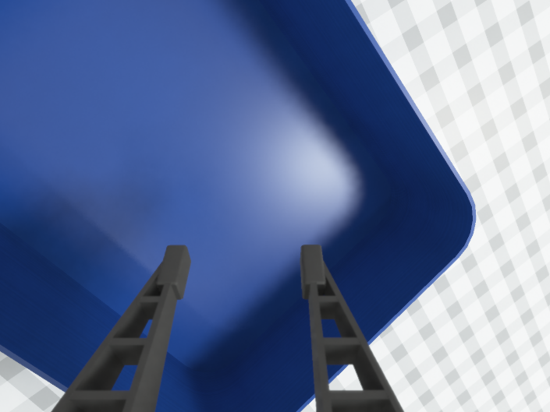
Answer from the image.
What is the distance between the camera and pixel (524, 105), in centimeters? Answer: It's about 24.6 cm away.
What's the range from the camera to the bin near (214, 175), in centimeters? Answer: Depth: 19.6 cm.
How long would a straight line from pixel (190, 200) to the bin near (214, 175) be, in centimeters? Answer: The distance is about 2.0 cm.
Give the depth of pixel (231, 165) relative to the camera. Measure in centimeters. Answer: 19.8 cm or so.
